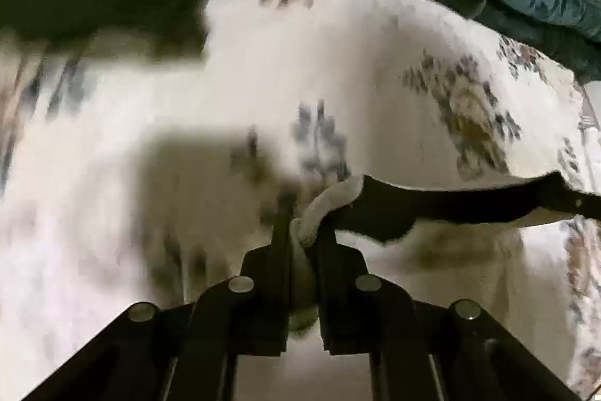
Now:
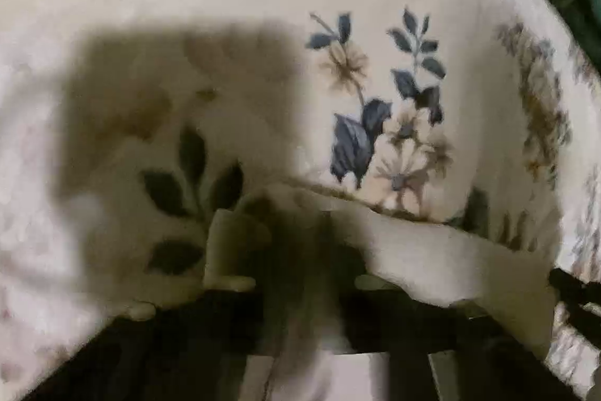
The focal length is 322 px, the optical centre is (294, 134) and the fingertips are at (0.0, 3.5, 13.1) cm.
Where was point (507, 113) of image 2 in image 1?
[429, 144]
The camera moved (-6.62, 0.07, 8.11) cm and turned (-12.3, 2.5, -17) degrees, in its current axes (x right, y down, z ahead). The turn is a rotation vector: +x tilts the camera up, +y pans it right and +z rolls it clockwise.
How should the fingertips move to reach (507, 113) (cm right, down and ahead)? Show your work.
Same point in image 1: (429, 144)
Lens distortion: too large to triangulate
Depth by eye ≈ 24.7 cm
Right of the camera ≈ 19.5 cm
Down from the camera ≈ -1.9 cm
From the fingertips = (right, down, depth) − fingertips = (19.5, -1.9, 24.7) − (0.0, 3.5, 13.1) = (19.5, -5.4, 11.6) cm
If I closed now, would that point be between the fingertips? no
